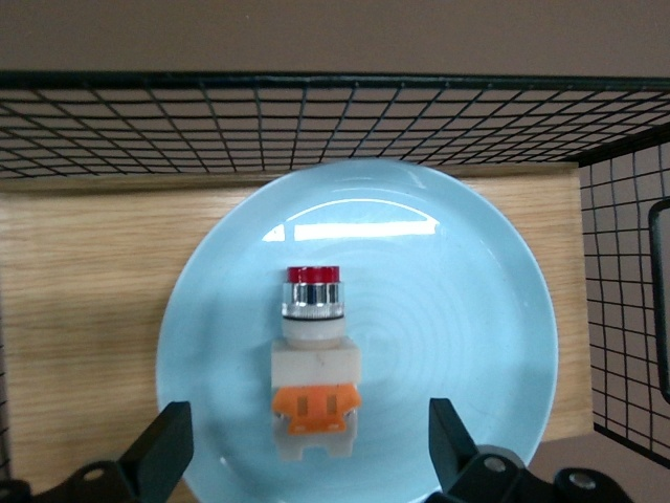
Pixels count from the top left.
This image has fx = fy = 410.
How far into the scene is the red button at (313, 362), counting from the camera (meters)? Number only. 0.182
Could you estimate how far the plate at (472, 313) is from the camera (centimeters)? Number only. 22.9
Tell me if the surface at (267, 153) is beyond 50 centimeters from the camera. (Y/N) N
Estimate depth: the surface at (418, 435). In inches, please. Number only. 8.7
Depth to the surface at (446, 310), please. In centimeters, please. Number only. 22.8
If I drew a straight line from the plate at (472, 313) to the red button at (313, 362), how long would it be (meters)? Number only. 0.100
